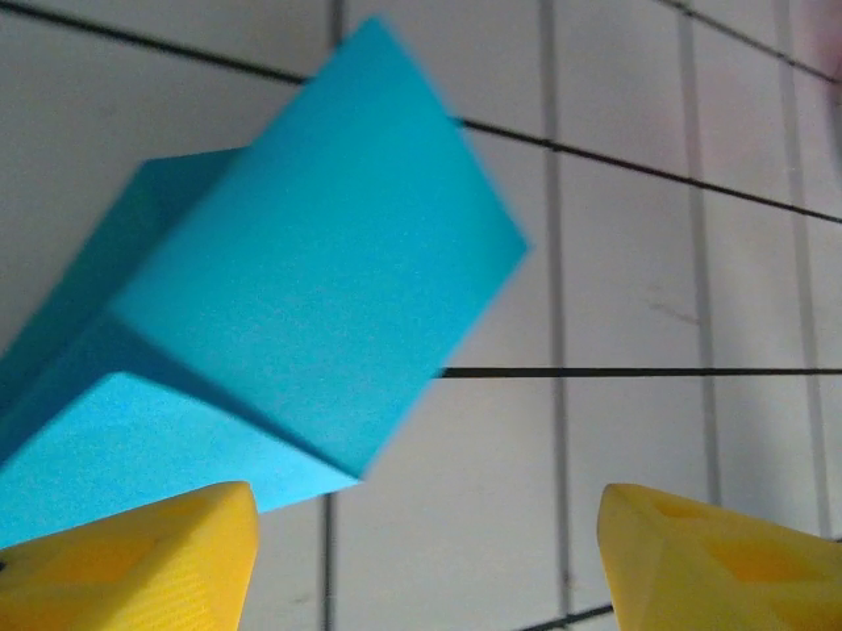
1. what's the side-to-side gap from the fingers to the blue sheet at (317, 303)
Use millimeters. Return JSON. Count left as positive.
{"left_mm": 31}
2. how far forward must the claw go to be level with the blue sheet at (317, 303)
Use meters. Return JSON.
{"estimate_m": 0.067}
